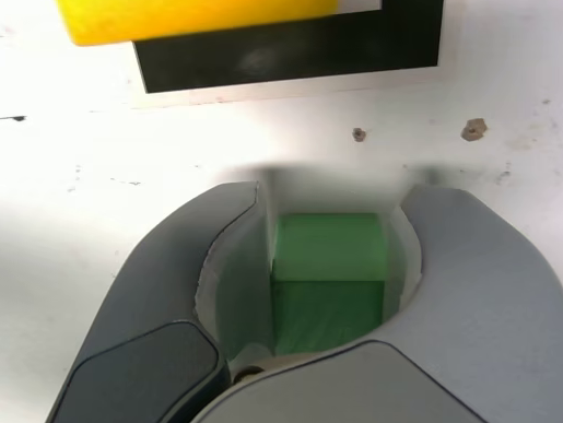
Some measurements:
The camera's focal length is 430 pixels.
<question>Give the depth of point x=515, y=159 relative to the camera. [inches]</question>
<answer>6.0</answer>
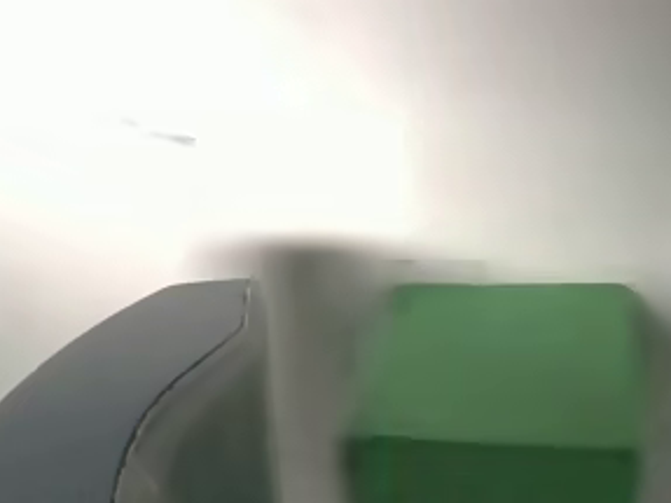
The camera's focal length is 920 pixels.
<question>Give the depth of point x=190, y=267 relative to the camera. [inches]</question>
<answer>6.5</answer>
